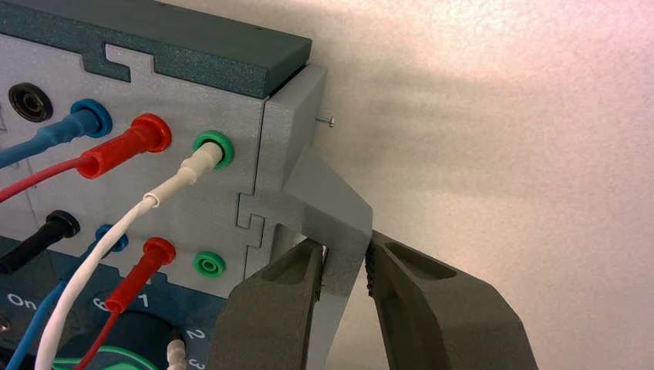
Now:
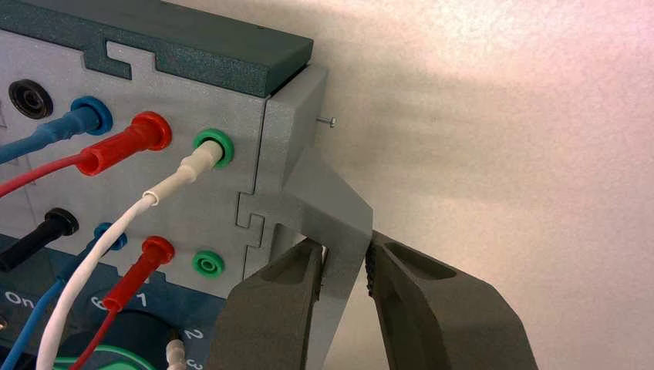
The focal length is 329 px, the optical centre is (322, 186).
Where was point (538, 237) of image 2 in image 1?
[538, 233]
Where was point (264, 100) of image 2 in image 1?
[263, 101]
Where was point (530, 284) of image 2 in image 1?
[531, 279]
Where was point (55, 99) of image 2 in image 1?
[55, 102]
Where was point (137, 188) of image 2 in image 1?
[138, 190]
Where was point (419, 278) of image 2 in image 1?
on the gripper
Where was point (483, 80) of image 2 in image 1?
[482, 77]
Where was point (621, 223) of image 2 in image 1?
[620, 218]
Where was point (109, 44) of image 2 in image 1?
[108, 47]
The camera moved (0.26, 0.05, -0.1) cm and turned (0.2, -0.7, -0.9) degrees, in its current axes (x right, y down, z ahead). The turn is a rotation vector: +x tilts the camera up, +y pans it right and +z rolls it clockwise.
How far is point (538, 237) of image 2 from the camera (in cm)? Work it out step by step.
Same point in image 1: (538, 233)
Lens distortion: small
Corrected for the turn = (538, 233) rotated by (-0.2, 0.7, 0.9) degrees = (543, 238)
Parallax in x = 543 - 538 = 5 px, too small to triangulate
Depth by eye ~ 20.9 cm
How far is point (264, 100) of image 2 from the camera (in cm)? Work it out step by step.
Same point in image 1: (263, 101)
Lens distortion: small
Corrected for the turn = (263, 101) rotated by (-0.2, 0.7, 0.9) degrees = (269, 102)
Parallax in x = 269 - 264 = 5 px, too small to triangulate
Depth by eye ~ 10.7 cm
